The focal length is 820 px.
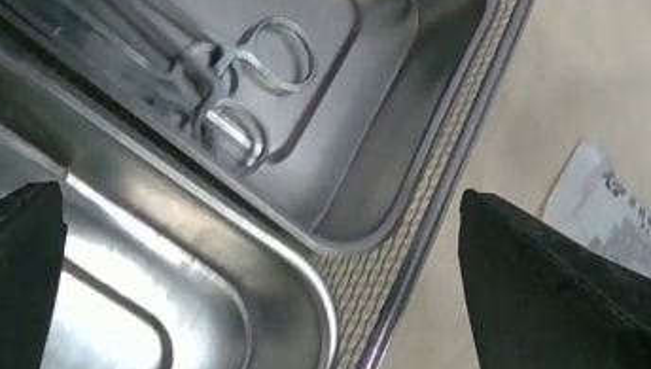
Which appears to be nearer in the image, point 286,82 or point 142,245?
point 142,245

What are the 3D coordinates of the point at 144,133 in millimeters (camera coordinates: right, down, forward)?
(-56, -16, 250)

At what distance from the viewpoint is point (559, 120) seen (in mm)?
420

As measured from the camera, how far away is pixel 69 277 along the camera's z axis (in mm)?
271

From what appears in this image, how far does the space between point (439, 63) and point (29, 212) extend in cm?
23.8

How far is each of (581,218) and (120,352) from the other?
242 millimetres

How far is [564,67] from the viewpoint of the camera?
16.94 inches

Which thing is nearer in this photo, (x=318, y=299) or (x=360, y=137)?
(x=318, y=299)

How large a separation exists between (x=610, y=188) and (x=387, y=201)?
18.6 centimetres

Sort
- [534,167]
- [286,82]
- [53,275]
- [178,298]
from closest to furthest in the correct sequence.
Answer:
[53,275]
[178,298]
[286,82]
[534,167]

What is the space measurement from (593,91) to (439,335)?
0.168m

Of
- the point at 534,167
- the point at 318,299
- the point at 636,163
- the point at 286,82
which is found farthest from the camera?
the point at 636,163

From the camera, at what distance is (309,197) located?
12.92 inches

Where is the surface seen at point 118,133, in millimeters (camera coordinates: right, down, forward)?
(-64, -16, 247)

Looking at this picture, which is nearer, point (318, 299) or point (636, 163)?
point (318, 299)

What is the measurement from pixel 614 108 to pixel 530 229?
0.350 m

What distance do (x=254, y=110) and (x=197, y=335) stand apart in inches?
3.52

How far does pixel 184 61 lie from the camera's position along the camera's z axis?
12.07 inches

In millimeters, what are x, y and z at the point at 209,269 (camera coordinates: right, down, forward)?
(-42, 30, 297)

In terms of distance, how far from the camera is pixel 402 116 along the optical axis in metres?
0.332

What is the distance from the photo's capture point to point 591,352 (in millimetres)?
92

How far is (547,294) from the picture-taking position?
0.347ft

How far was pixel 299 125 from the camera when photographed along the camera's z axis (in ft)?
1.090
